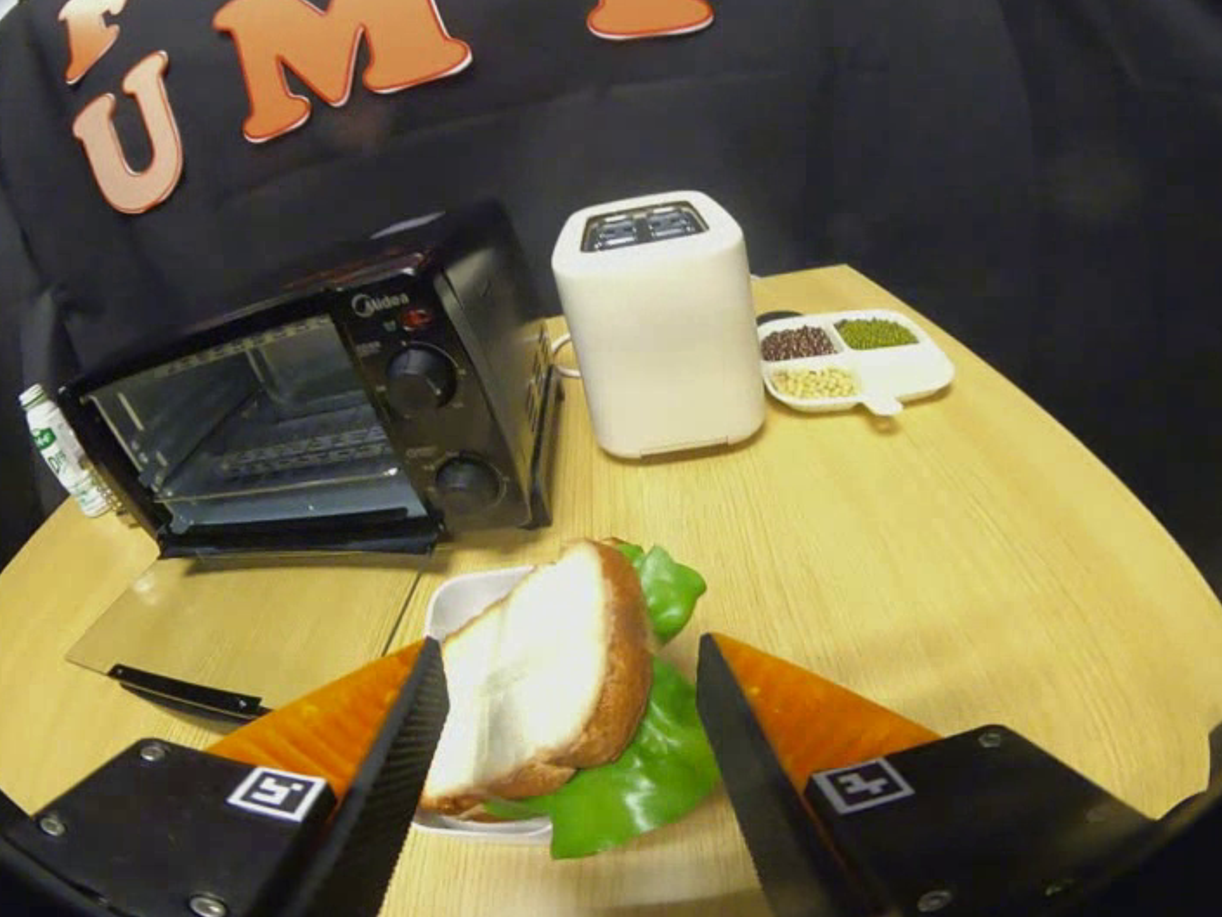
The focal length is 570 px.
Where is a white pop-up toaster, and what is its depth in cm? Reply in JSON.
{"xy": [652, 252], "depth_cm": 30.9}
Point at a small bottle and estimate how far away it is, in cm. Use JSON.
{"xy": [97, 503], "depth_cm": 50.0}
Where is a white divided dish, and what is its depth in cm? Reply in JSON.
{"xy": [898, 373], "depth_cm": 38.1}
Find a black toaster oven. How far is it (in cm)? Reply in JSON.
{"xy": [328, 425], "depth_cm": 46.0}
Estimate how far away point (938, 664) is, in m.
0.198
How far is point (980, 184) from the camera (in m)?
0.561
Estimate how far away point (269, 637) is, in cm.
30.3
